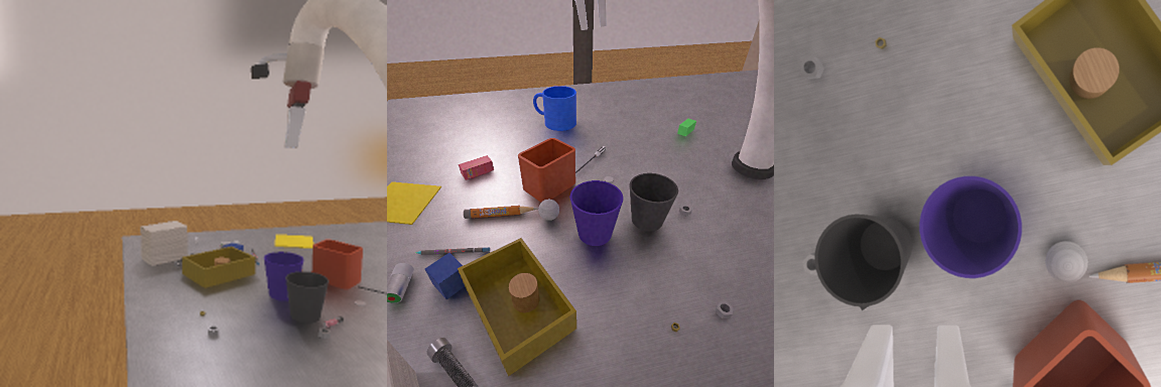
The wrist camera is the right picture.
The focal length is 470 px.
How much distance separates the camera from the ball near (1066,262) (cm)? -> Approximately 41.5cm.
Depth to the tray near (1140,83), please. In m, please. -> Approximately 0.430m.
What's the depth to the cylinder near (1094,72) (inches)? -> Approximately 15.7in.
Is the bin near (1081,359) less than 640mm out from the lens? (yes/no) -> Yes.
